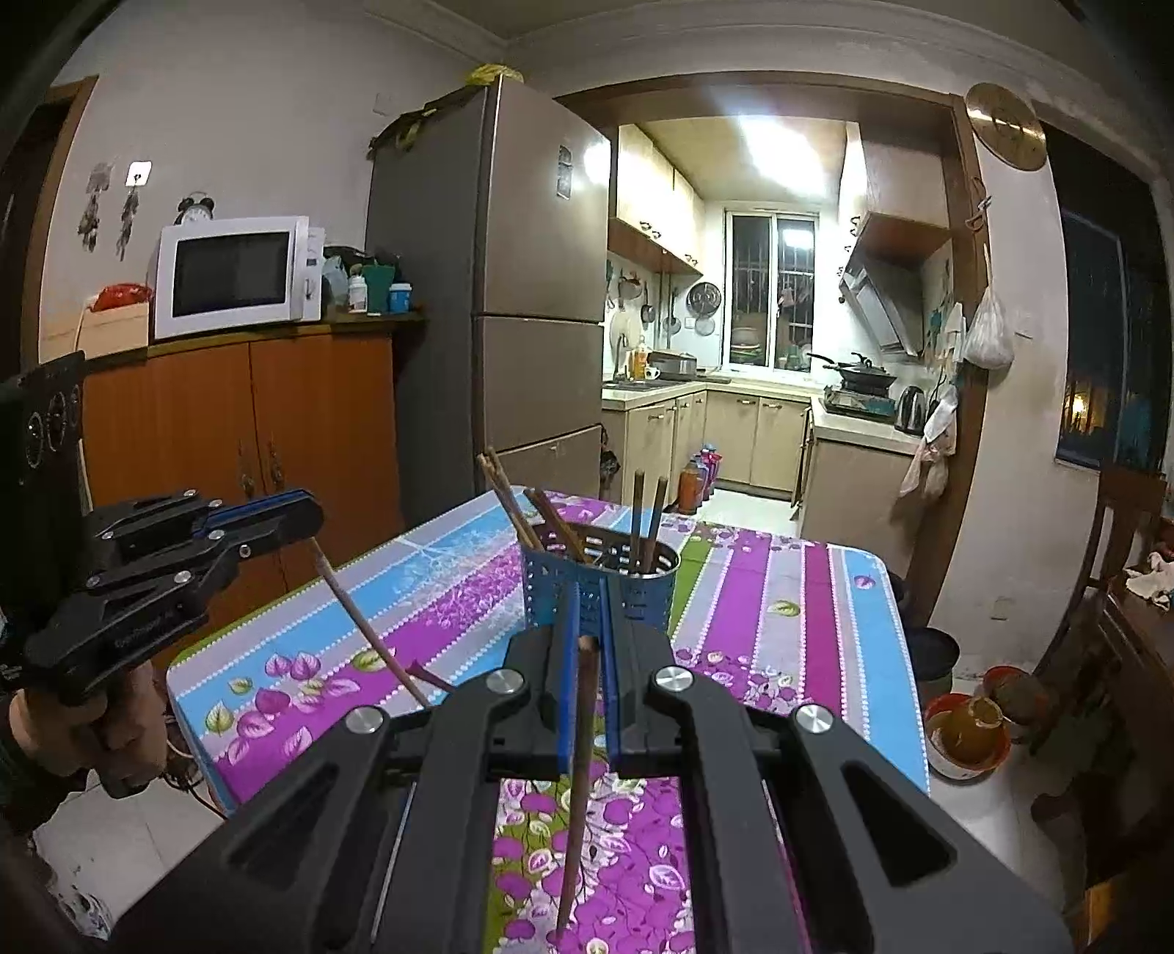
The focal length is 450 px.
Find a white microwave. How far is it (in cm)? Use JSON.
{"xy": [230, 273], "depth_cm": 61.6}
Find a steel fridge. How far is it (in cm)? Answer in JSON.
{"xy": [491, 210], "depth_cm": 91.3}
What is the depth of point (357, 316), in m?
0.90
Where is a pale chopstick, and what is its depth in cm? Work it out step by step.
Location: (536, 494)
Opposite edges: (531, 488), (585, 562)
Size in the image = √((585 - 531)² + (562 - 488)²) = 92 px
Real size ≈ 7.7 cm
Distance from the camera = focal length · real size / size in the image = 450 · 7.7 / 92 = 37.7 cm
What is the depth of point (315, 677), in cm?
37.7
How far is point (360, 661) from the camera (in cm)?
41.4
